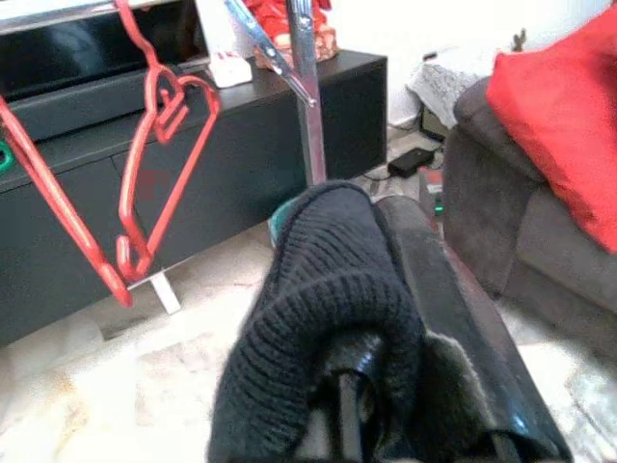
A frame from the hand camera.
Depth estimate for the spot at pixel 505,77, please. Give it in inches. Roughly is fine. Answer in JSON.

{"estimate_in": 25}

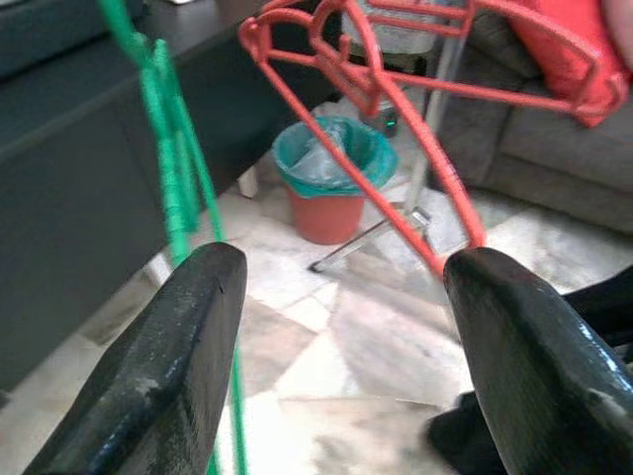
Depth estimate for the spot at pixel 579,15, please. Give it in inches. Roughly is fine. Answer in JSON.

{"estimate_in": 29}

